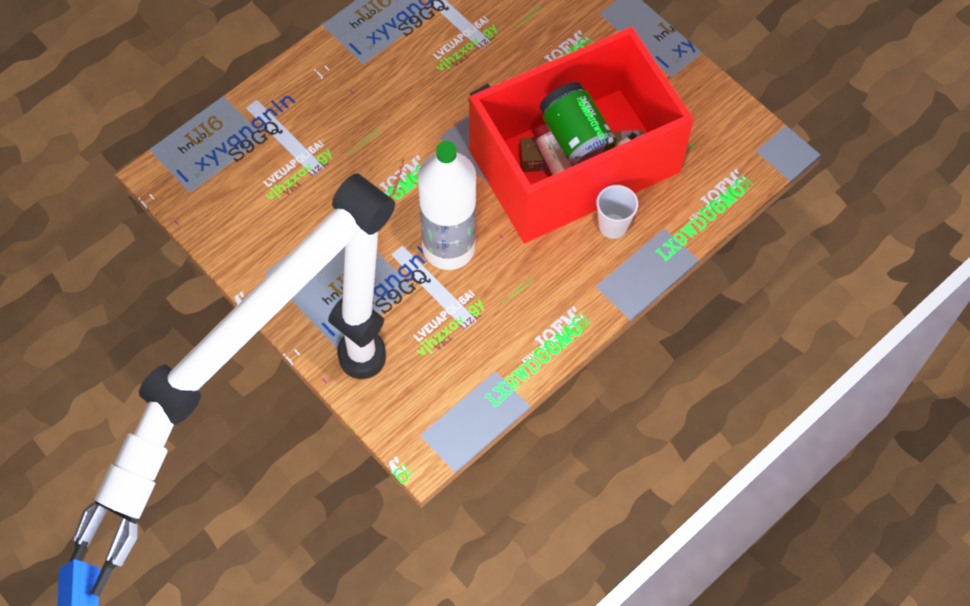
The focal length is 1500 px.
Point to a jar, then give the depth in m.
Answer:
(577, 123), 2.379 m

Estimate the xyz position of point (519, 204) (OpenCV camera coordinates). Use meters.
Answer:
(0.055, -0.157, 2.404)

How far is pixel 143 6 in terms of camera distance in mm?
3415

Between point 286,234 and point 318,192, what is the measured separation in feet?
0.309

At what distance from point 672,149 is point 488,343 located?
43.8 centimetres

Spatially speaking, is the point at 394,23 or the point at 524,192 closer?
the point at 524,192

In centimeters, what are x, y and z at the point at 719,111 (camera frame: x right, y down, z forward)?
(40.6, -33.1, 259.6)

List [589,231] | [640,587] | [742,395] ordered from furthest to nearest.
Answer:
[742,395], [589,231], [640,587]

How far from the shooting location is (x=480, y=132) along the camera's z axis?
2.433m

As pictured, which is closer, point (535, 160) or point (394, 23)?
point (535, 160)

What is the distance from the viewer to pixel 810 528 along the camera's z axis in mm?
2915

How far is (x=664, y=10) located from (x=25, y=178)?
1468mm

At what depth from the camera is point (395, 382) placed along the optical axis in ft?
7.803

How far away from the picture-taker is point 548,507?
2.927 meters

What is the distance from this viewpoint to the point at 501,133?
253.6cm

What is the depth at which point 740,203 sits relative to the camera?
252.0 cm

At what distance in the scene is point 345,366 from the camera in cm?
235.4

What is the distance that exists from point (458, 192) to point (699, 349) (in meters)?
0.989
